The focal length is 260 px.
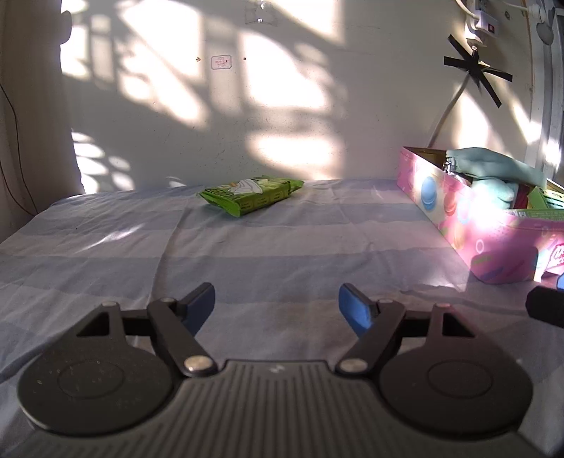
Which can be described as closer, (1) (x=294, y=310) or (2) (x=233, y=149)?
(1) (x=294, y=310)

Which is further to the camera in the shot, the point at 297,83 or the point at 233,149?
the point at 233,149

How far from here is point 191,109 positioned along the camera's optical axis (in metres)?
0.402

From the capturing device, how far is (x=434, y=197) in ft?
0.953

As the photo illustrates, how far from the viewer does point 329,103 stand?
407 mm

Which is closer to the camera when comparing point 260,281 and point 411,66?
point 260,281

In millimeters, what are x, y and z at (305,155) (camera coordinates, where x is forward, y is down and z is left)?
(452, -126, -53)

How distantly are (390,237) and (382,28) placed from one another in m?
0.369

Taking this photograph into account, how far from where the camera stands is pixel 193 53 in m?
0.353

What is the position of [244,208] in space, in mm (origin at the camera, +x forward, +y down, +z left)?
(327, -22, 38)

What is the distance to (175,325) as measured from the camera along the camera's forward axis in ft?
0.256

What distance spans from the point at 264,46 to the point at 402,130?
28.8cm

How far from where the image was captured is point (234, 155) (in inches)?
17.65

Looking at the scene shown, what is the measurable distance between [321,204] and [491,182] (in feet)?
0.773

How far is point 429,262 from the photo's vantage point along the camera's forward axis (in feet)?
0.737

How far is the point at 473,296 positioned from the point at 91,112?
635mm

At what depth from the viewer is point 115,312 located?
0.262 feet

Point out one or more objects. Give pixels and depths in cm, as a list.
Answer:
- sunlit wall (282, 105): 40.8 cm
- blue-and-white striped cloth (282, 254): 25.4 cm
- green snack packet (251, 196): 33.2 cm
- tin (458, 211): 23.4 cm
